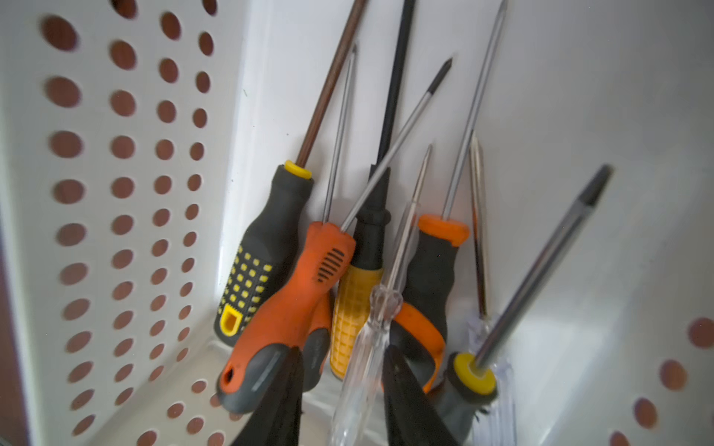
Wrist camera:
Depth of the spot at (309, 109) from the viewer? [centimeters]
About 11.9 centimeters
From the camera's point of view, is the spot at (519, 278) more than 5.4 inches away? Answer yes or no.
No
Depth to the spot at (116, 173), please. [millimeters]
About 91 millimeters
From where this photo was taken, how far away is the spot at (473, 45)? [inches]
About 3.7 inches
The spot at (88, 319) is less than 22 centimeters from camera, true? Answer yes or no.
Yes
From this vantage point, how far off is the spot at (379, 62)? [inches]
About 4.1 inches
